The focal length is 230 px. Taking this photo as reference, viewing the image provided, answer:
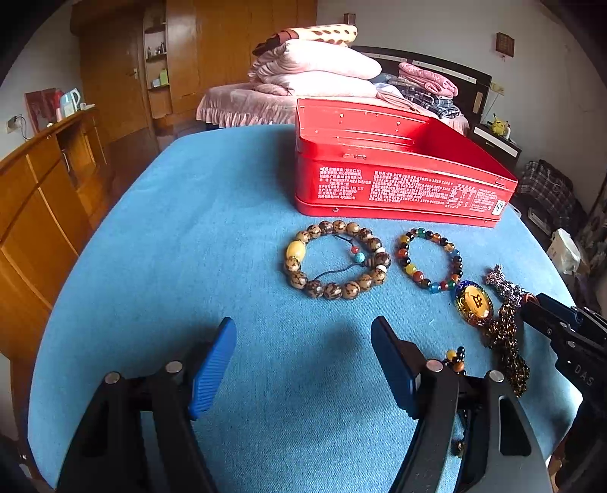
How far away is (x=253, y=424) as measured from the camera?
0.307ft

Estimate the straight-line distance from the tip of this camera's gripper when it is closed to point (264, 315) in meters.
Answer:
0.025

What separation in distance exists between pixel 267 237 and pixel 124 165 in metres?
2.438

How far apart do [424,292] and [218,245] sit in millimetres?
160

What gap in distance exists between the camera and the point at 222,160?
0.939 feet

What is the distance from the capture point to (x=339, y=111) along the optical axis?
0.323 metres

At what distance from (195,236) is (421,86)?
6.264ft

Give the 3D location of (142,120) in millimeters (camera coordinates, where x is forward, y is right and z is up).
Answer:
(2399, -2417, 2074)

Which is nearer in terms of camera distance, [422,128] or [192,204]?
[192,204]

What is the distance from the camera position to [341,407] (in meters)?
0.101

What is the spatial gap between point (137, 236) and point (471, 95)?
2.727 meters

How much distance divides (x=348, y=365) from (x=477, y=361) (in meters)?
0.093

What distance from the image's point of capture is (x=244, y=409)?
99 mm

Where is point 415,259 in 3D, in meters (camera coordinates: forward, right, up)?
(0.172, 0.090, -0.001)

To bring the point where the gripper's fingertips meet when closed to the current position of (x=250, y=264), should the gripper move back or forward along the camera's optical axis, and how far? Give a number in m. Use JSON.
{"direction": "forward", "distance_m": 0.034}

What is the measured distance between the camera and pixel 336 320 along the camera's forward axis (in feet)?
0.450

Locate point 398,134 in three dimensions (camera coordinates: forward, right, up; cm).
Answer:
(34.8, 16.9, 22.1)

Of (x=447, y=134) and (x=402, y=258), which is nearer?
(x=402, y=258)

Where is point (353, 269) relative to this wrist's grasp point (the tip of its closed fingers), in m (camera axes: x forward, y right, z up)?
(0.034, 0.036, 0.027)

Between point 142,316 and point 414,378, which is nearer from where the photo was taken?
point 414,378

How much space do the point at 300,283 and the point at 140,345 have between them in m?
0.114

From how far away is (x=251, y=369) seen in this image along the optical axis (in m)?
0.114

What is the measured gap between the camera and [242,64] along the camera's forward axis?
2326 mm

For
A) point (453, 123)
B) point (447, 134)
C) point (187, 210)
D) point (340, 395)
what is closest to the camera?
point (340, 395)

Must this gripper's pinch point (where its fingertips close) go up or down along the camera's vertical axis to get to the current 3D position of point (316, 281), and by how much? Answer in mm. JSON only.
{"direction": "up", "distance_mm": 20}

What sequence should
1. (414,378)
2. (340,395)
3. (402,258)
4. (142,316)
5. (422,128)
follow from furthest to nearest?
(422,128)
(402,258)
(142,316)
(340,395)
(414,378)

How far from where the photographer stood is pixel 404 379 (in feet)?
0.232
